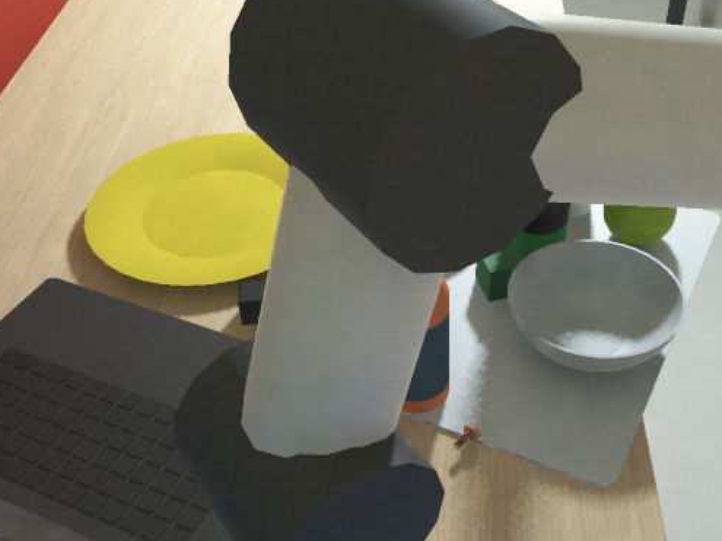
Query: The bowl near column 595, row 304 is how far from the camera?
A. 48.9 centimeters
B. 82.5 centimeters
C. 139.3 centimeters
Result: B
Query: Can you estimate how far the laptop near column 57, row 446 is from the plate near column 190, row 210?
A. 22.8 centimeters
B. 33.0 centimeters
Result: B
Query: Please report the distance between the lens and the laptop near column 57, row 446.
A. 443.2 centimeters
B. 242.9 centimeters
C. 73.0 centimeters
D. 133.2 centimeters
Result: C
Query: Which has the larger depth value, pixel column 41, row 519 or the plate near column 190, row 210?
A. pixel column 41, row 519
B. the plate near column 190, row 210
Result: B
